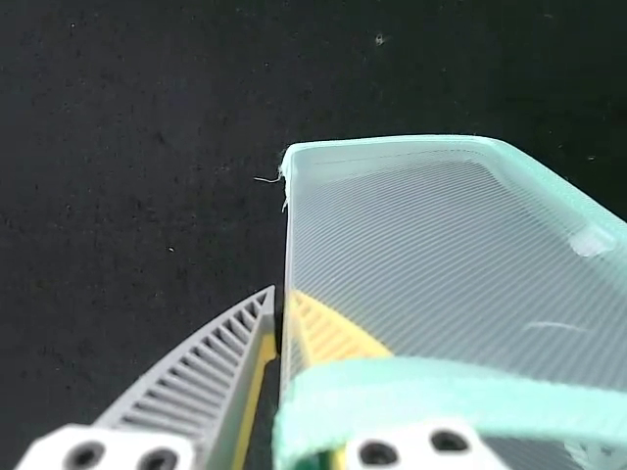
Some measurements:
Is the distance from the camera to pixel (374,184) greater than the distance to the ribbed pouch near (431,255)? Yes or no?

yes

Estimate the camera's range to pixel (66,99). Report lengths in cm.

26.8 cm.

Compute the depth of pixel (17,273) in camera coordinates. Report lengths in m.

Close to 0.262 m.

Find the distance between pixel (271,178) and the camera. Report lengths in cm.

I'd say 25.5 cm.

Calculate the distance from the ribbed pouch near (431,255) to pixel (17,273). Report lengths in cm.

Roughly 23.4 cm in a straight line.

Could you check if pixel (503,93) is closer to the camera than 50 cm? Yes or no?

yes

